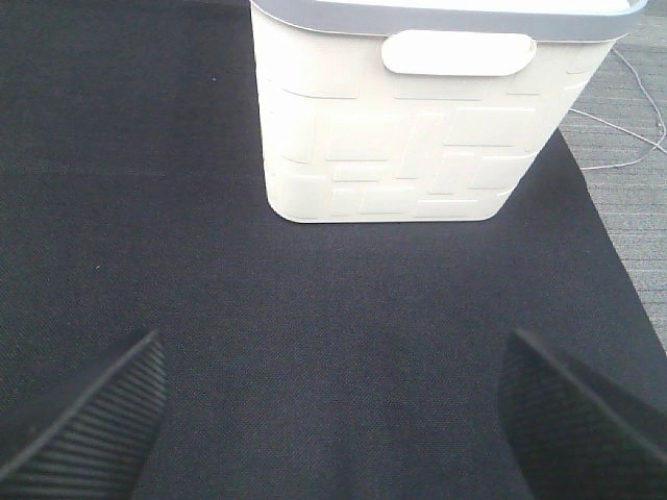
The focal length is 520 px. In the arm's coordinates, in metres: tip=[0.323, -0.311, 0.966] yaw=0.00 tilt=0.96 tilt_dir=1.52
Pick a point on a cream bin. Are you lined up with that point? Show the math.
Cream bin: pixel (427, 115)
Spot straight below the gripper: below the image
Offset right in the image ≈ 0.077 m
Offset up in the image ≈ 0.215 m
Image right, in the arm's axes = (cos(yaw), sin(yaw)) = (cos(0.00), sin(0.00)) = (1.000, 0.000)
Image up, in the arm's axes = (-sin(yaw), cos(yaw)) = (0.000, 1.000)
Move = offset right * image right + offset up * image up = 0.077 * (1.000, 0.000) + 0.215 * (0.000, 1.000) = (0.077, 0.215) m
New position = tip + move = (0.323, -0.311) + (0.077, 0.215) = (0.400, -0.096) m
Distance to move = sqrt(0.077^2 + 0.215^2) = 0.228 m
Lined up (within 0.02 m)? 0.228 >= 0.02, so no
